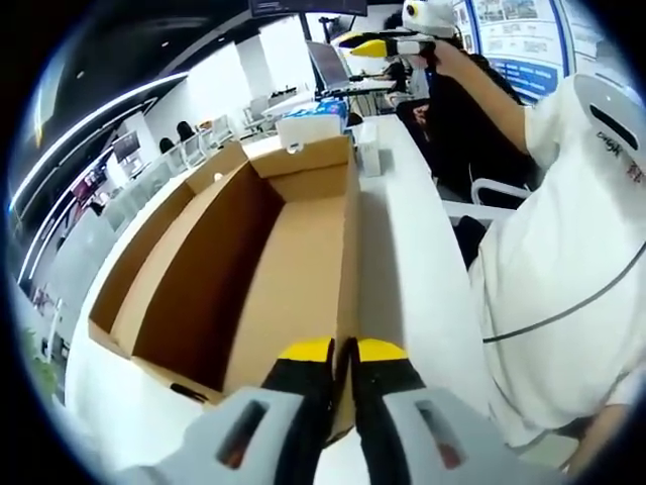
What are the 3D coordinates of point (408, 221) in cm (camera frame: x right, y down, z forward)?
(8.6, -2.9, 25.2)

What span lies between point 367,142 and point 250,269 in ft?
0.83

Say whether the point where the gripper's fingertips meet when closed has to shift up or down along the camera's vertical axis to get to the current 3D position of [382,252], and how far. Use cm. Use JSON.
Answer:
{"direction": "up", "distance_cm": 4.3}

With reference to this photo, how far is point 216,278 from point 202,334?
64mm

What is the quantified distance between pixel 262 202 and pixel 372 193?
164 millimetres

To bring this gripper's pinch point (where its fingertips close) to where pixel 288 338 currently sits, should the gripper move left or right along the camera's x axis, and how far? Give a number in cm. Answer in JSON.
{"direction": "left", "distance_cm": 4.3}

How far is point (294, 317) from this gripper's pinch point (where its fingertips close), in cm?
7.7

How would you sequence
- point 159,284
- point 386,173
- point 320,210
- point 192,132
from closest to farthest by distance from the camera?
1. point 159,284
2. point 320,210
3. point 386,173
4. point 192,132

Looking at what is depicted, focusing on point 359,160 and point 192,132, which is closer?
point 359,160

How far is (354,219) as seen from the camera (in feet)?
0.66

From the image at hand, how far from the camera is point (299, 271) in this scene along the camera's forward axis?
22.6 cm

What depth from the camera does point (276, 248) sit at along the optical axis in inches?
10.18

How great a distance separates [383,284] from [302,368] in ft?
0.46

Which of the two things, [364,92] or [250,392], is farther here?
[364,92]

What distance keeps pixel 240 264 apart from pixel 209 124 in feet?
14.59

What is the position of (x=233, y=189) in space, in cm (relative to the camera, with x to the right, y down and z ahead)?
(-13.4, -7.1, 24.2)

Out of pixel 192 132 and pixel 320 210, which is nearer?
pixel 320 210

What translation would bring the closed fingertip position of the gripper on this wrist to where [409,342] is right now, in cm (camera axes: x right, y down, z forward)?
(6.1, 3.0, 3.2)

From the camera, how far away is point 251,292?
0.714ft

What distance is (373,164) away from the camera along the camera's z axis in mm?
329

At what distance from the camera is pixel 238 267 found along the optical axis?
9.16 inches

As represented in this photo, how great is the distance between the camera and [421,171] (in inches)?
12.93

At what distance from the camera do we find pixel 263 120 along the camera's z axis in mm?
3501

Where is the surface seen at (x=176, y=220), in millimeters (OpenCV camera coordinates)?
(-263, -39, 267)

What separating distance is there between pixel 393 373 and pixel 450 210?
0.38m

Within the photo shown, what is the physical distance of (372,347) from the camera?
92 millimetres

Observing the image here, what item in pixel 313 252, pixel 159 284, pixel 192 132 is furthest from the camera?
pixel 192 132
